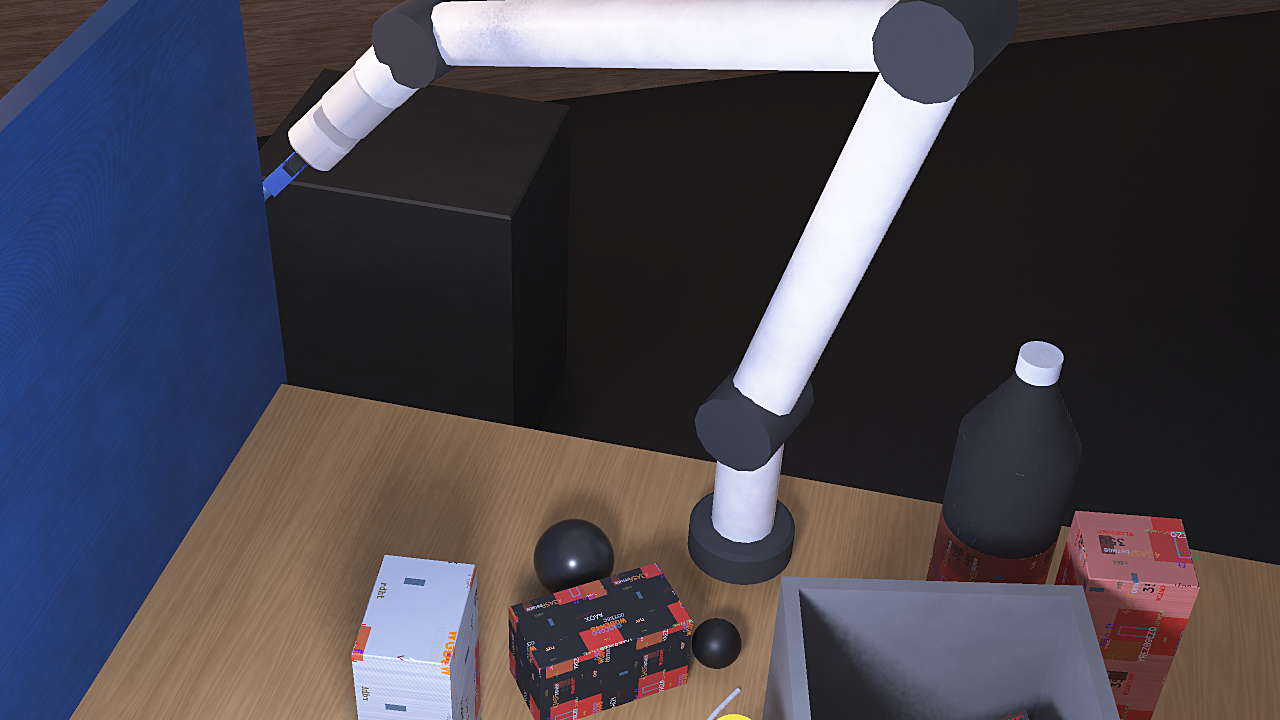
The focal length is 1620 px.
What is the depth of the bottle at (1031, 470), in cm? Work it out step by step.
Actual size ≈ 8.5 cm
Endpoints: (954, 454), (1074, 480)
Size in the image = √((1074 − 954)² + (480 − 454)²) = 123 px
Depth = focal length × actual size ÷ size in the image = 1620 × 8.5 ÷ 123 = 112.0 cm
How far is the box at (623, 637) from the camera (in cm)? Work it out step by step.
Actual size ≈ 14.6 cm
Endpoints: (511, 672), (690, 618)
Size in the image = √((690 − 511)² + (672 − 618)²) = 187 px
Depth = focal length × actual size ÷ size in the image = 1620 × 14.6 ÷ 187 = 126.5 cm
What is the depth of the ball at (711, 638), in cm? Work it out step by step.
Actual size ≈ 3.8 cm
Endpoints: (699, 626), (734, 661)
Size in the image = √((734 − 699)² + (661 − 626)²) = 49 px
Depth = focal length × actual size ÷ size in the image = 1620 × 3.8 ÷ 49 = 125.6 cm
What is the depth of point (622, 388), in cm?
291.7
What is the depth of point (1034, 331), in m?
3.097
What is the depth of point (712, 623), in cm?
127.5
